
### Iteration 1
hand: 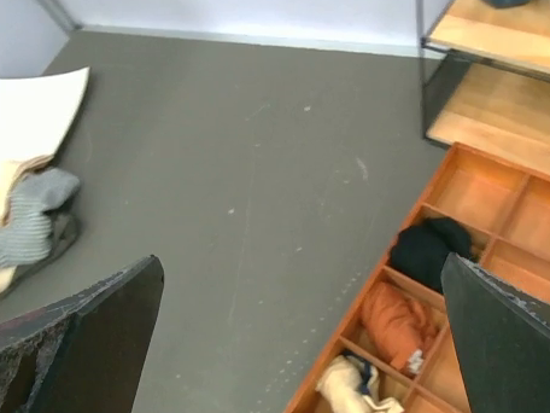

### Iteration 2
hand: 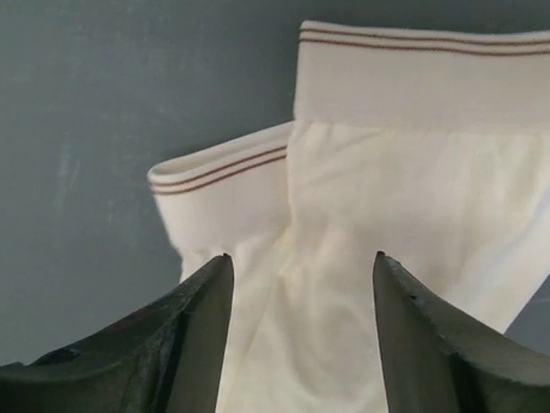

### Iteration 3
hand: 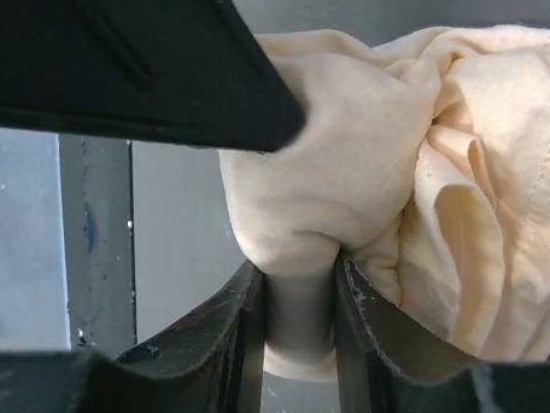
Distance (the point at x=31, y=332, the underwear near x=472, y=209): 51.9 cm
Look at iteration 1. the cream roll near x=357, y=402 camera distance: 42.2 cm
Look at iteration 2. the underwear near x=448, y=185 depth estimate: 18.1 cm
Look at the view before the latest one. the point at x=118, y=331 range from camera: 8.9 cm
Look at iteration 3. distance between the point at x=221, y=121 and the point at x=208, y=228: 14.7 cm
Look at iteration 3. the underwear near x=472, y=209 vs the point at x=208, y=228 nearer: the underwear near x=472, y=209
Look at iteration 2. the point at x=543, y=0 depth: 16.9 cm
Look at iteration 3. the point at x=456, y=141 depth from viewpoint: 10.9 cm
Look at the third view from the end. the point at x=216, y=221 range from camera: 63.1 cm
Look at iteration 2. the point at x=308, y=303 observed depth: 20.1 cm
